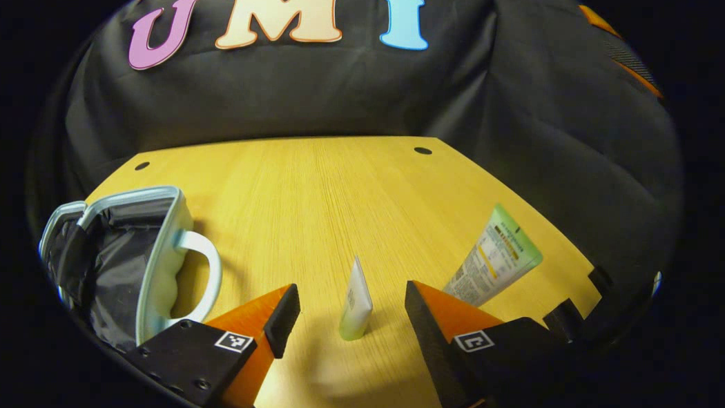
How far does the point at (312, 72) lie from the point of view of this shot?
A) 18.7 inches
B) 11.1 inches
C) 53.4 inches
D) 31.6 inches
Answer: A)
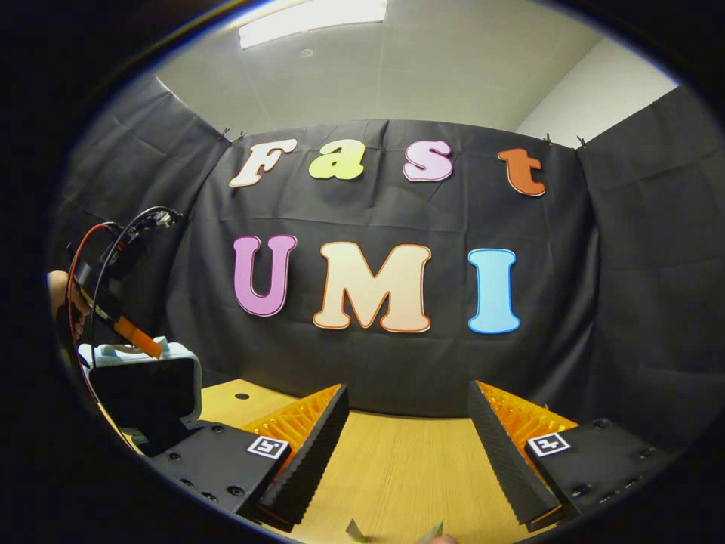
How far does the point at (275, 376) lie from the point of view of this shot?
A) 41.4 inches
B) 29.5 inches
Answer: B)
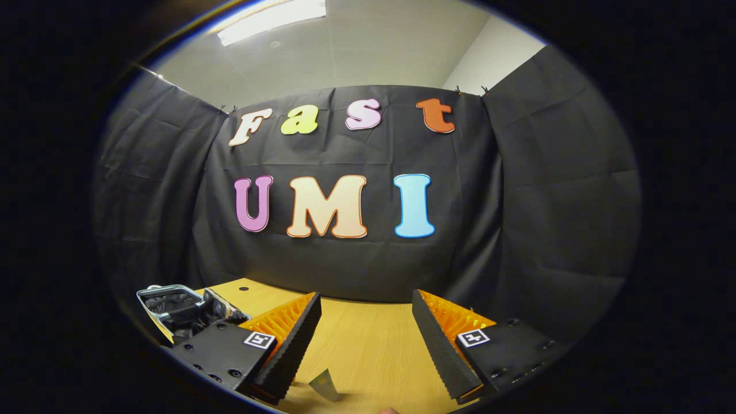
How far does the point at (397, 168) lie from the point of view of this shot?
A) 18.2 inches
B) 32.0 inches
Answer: B)
